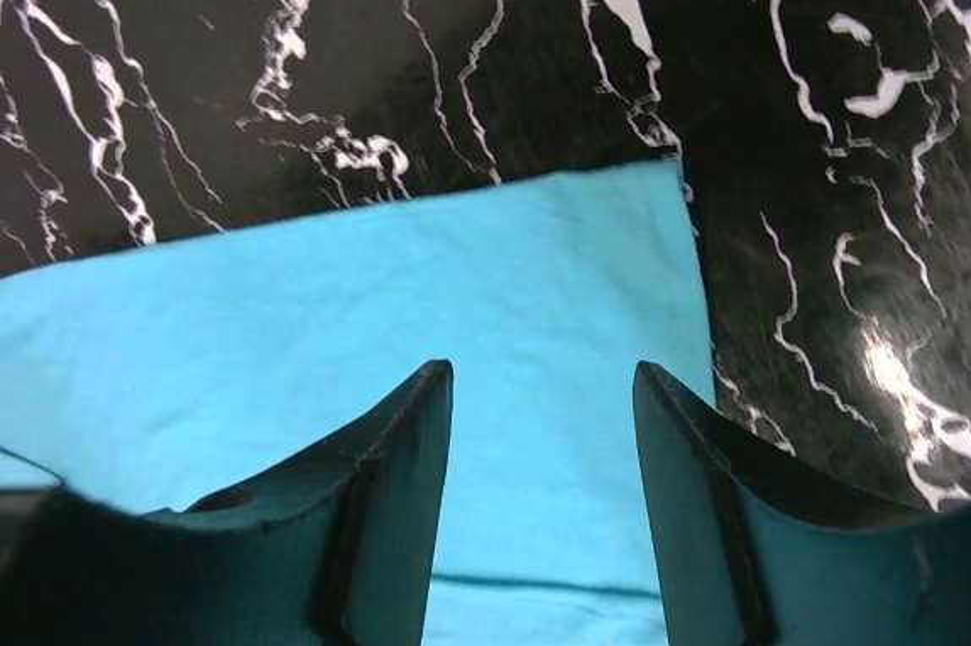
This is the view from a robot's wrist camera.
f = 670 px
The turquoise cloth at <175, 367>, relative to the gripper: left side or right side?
left

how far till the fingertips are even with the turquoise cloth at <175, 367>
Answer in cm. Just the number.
9.7

